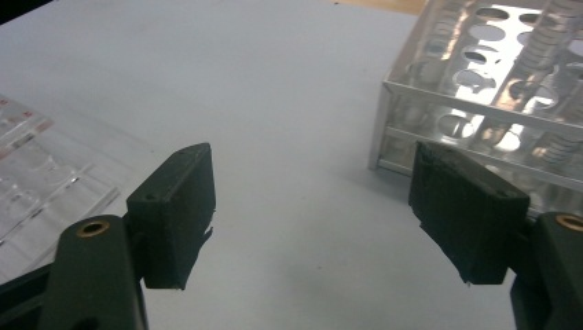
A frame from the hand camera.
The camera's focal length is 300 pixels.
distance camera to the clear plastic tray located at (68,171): 18 cm
